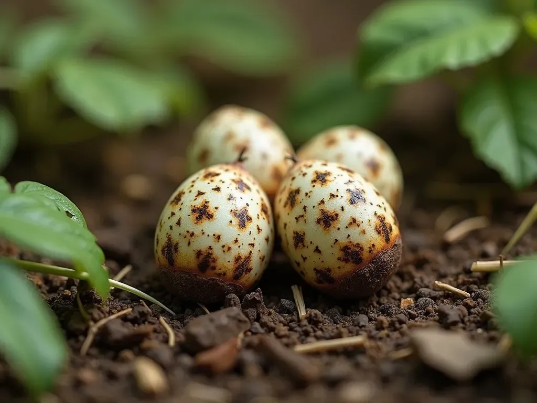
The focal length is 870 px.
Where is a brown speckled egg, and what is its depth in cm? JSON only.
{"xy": [215, 234], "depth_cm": 19.4}
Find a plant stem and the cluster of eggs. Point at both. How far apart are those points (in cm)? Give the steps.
Plant stem: at (80, 276), depth ≈ 18.9 cm
Cluster of eggs: at (279, 202), depth ≈ 20.7 cm
Difference in the image plane ≈ 4.7 cm
Depth difference = 20.7 - 18.9 = 1.8 cm
Total distance = √(difference in the image plane² + depth difference²) = √(4.7² + 1.8²) = 5.0 cm
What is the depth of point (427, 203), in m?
0.265
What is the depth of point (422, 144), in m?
0.299
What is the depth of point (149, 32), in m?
0.332
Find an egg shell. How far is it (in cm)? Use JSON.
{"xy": [337, 229], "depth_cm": 19.4}
